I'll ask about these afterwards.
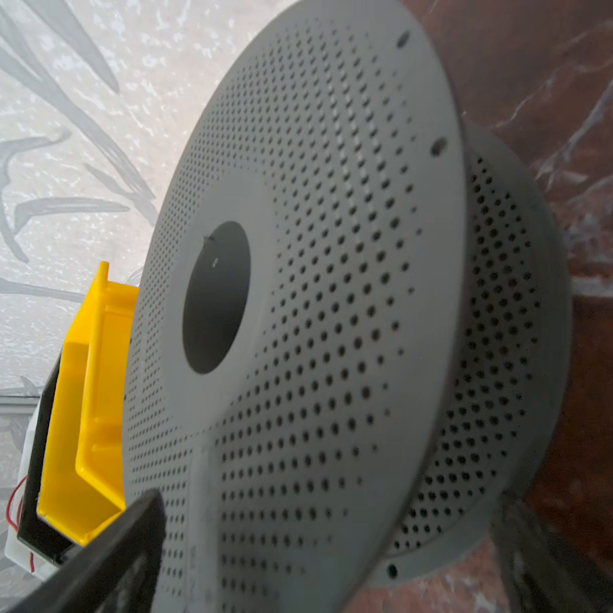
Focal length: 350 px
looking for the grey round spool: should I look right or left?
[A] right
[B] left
[A]
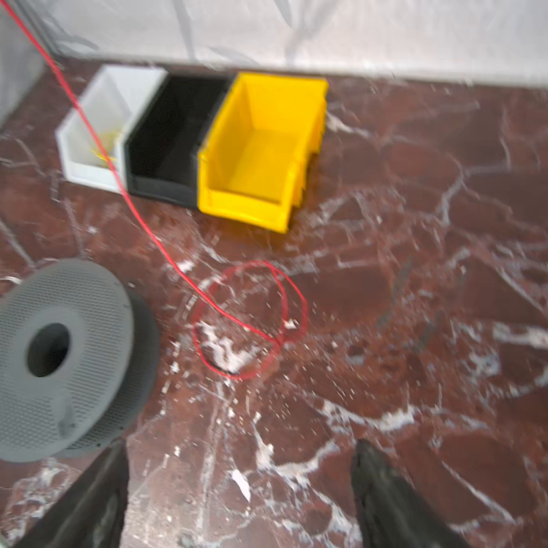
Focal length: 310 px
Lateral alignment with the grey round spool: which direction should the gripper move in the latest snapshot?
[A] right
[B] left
[B]
